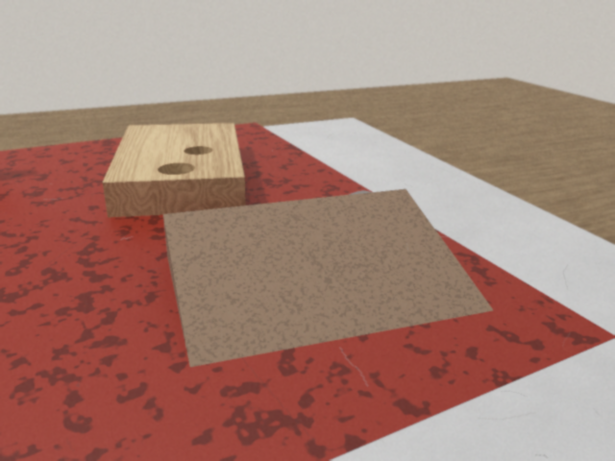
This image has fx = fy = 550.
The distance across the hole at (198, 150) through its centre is 0.019m.
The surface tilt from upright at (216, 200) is 0 degrees.
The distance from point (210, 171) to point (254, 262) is 0.100m.
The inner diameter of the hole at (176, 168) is 0.022m.
